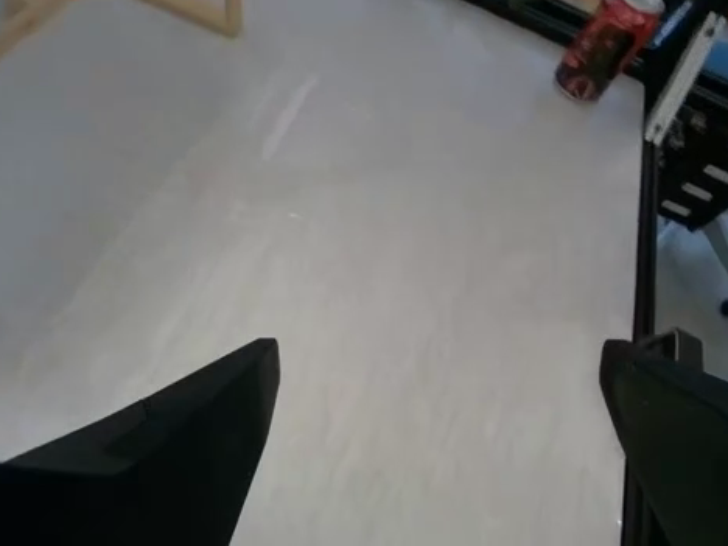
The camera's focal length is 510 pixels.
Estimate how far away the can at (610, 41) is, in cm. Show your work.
Physical size ≈ 6.4 cm
Edges: (587, 24), (633, 58)
Size in the image = √((633 - 587)² + (58 - 24)²) = 57 px
Distance = focal length × physical size / size in the image = 510 × 6.4 / 57 = 57.3 cm
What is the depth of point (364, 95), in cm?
52.1
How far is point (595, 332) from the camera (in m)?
0.457
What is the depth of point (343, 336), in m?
0.392
